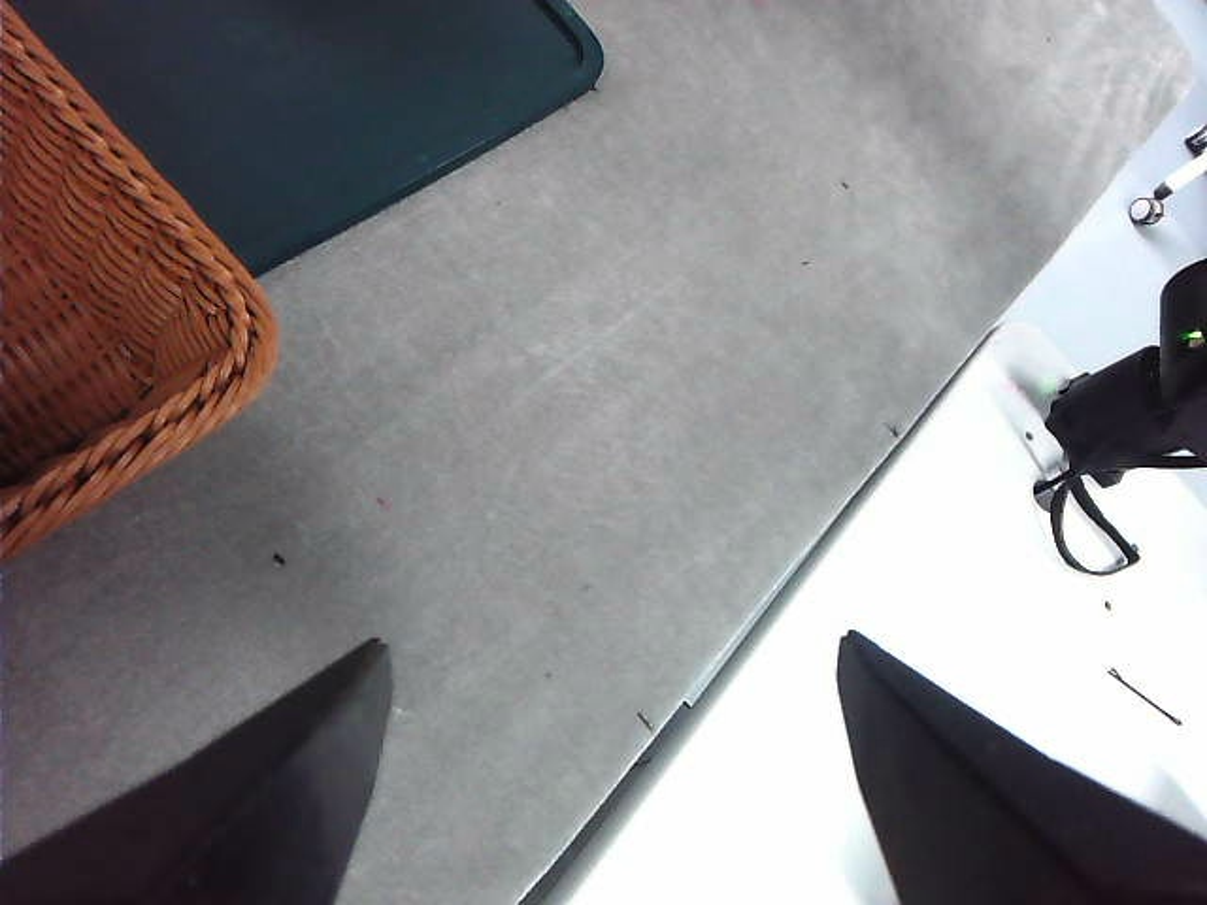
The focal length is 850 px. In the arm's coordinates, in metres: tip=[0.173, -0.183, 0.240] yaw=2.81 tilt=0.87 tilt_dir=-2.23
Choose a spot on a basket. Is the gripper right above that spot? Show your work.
Basket: pixel (136, 329)
Going straight down, the gripper lands at: (404, 787)
Offset right in the picture ≈ -0.114 m
Offset up in the picture ≈ 0.146 m
Picture right, in the arm's axes = (cos(yaw), sin(yaw)) = (cos(2.81), sin(2.81)) = (-0.946, 0.326)
Picture up, in the arm's axes = (-sin(yaw), cos(yaw)) = (-0.326, -0.946)
Move = offset right × picture right + offset up × picture up = -0.114 × (-0.946, 0.326) + 0.146 × (-0.326, -0.946) = (0.060, -0.175) m
Target = tip + move = (0.173, -0.183) + (0.060, -0.175) = (0.233, -0.358) m
Length of the move = √(0.060² + (-0.175)²) = 0.185 m
Lined up (within 0.02 m)? 0.185 ≥ 0.02, so no
